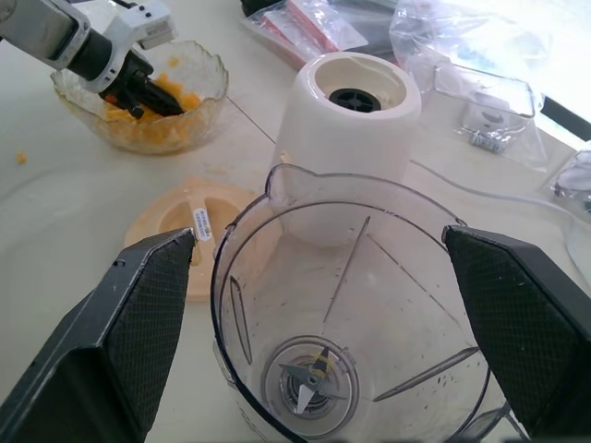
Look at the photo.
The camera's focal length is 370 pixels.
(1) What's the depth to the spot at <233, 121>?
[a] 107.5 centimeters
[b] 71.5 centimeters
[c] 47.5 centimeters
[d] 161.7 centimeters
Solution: [c] 47.5 centimeters
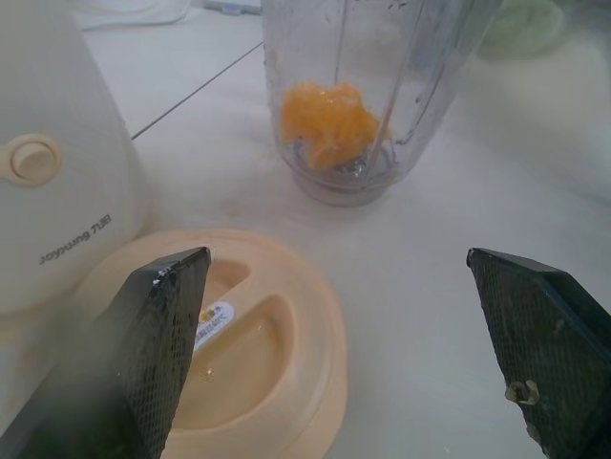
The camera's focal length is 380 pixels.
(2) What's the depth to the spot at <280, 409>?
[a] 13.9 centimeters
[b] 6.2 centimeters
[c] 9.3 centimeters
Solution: [a] 13.9 centimeters
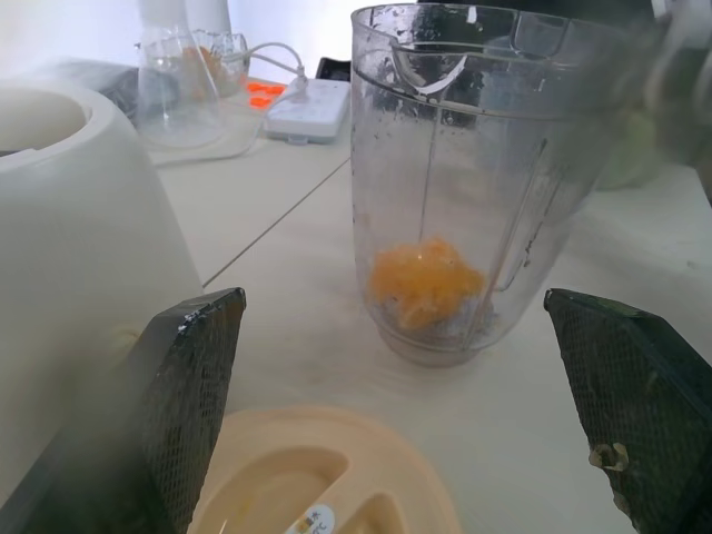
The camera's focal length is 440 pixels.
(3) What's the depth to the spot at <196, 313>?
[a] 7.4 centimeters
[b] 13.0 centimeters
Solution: [a] 7.4 centimeters
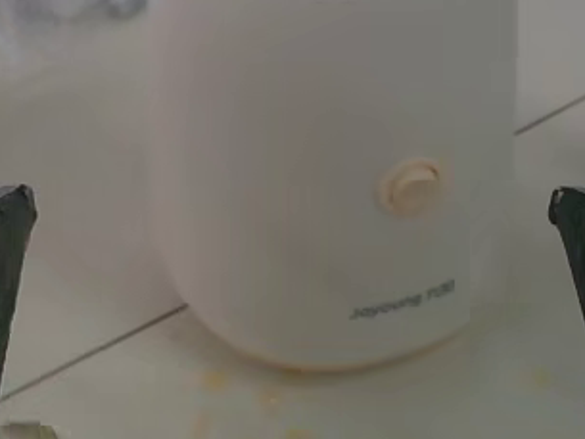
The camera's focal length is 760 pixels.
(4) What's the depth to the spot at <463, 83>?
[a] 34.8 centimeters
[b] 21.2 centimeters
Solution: [b] 21.2 centimeters
